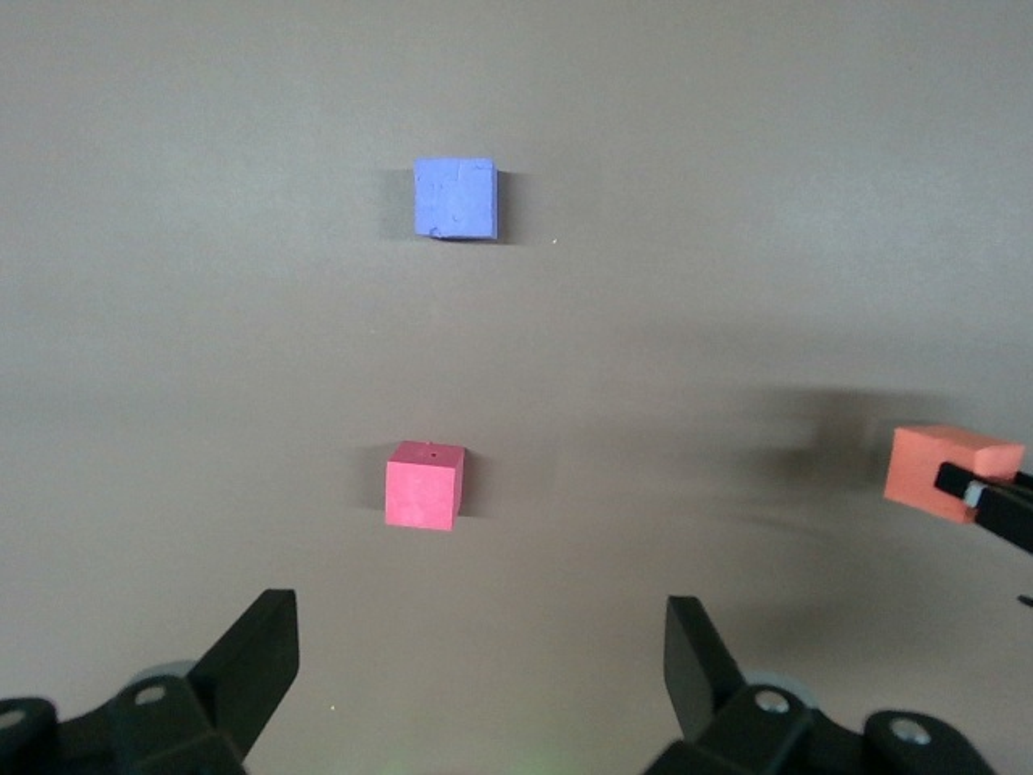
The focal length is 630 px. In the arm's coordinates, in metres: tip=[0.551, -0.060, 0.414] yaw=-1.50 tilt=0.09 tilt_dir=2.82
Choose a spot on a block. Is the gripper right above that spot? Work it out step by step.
Block: at (425, 472)
Going straight down, the gripper lands at: (526, 383)
Gap right in the image ≈ -0.087 m
Gap up in the image ≈ -0.068 m
Image right, in the arm's axes = (cos(yaw), sin(yaw)) = (cos(-1.50), sin(-1.50)) = (0.071, -0.997)
Image up, in the arm's axes = (-sin(yaw), cos(yaw)) = (0.997, 0.071)
Move = gap right * image right + gap up * image up = -0.087 * (0.071, -0.997) + (-0.068) * (0.997, 0.071) = (-0.074, 0.082) m
Goal = tip + move = (0.551, -0.060) + (-0.074, 0.082) = (0.477, 0.022) m
Length of the move = sqrt((-0.074)^2 + 0.082^2) = 0.110 m
Lined up (within 0.02 m)? 0.110 >= 0.02, so no
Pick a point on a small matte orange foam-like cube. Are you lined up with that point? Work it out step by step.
Small matte orange foam-like cube: at (924, 448)
Going straight down, the gripper lands at: (526, 383)
Gap right in the image ≈ 0.308 m
Gap up in the image ≈ -0.039 m
Image right, in the arm's axes = (cos(yaw), sin(yaw)) = (cos(-1.50), sin(-1.50)) = (0.071, -0.997)
Image up, in the arm's axes = (-sin(yaw), cos(yaw)) = (0.997, 0.071)
Move = gap right * image right + gap up * image up = 0.308 * (0.071, -0.997) + (-0.039) * (0.997, 0.071) = (-0.017, -0.310) m
Goal = tip + move = (0.551, -0.060) + (-0.017, -0.310) = (0.534, -0.370) m
Length of the move = sqrt((-0.017)^2 + (-0.310)^2) = 0.310 m
Lined up (within 0.02 m)? 0.310 >= 0.02, so no
